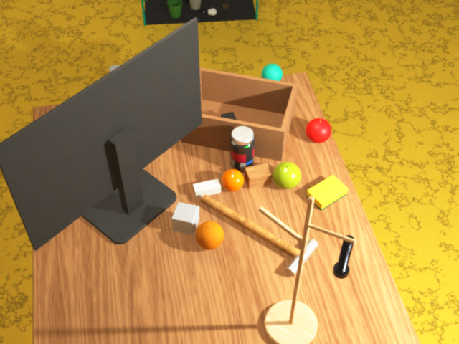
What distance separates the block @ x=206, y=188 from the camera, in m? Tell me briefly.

1.71 m or so.

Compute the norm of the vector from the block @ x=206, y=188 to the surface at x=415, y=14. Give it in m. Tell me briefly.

Around 2.46 m, point to point.

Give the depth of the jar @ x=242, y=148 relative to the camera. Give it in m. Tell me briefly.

1.70 m or so.

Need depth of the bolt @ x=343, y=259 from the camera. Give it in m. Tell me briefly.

Estimated at 1.19 m.

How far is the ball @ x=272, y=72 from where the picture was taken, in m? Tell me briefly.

Depth: 1.97 m.

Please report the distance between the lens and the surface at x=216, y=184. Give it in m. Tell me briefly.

Estimated at 1.72 m.

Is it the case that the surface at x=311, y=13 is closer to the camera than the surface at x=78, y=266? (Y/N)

N

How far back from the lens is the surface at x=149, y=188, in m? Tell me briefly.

Roughly 1.73 m from the viewpoint.

